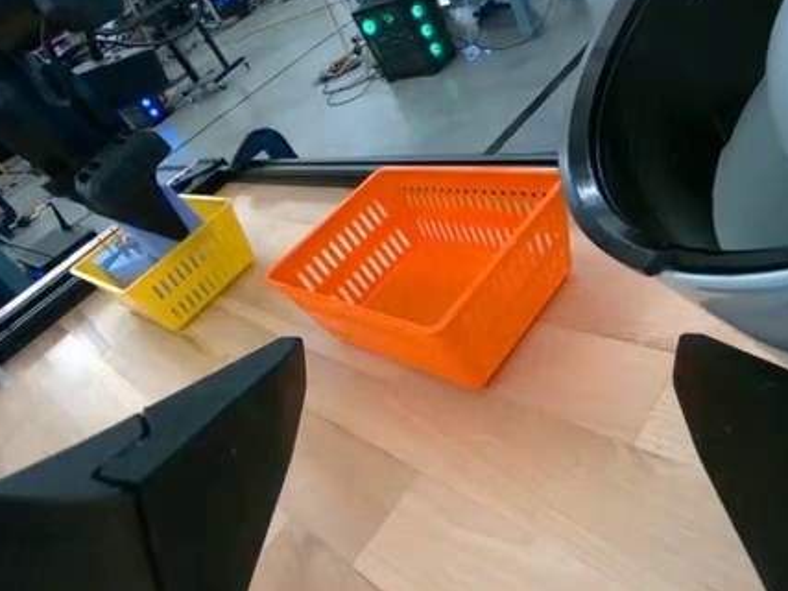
1. How far is the yellow tray near [181, 283] in front of your fingers, counting only the direction they point? Tell me briefly.
Around 32.2 centimetres forward.
2. Exercise: find the lateral displacement from the fingertips to the orange tray near [429, 272]. Tell me briefly.
Looks like 1.8 centimetres to the left.
3. How far forward of the tool tip is the orange tray near [429, 272], along the tool axis? Tell me briefly.
Something like 25.2 centimetres.
4. Looking at the image, is the yellow tray near [181, 283] situated on the gripper's left or right? Tell me briefly.
Left!
